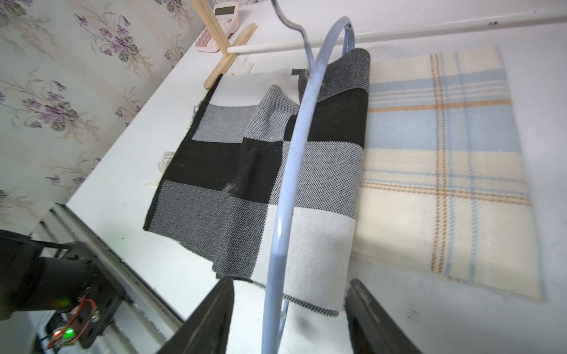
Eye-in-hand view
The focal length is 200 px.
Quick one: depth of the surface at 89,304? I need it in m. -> 0.283
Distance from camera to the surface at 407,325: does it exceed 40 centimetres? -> no
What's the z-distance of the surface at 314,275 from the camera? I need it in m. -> 0.165
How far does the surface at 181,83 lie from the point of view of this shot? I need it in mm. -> 535
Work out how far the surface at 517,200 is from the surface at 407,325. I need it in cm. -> 14.0
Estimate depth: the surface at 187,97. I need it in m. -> 0.485
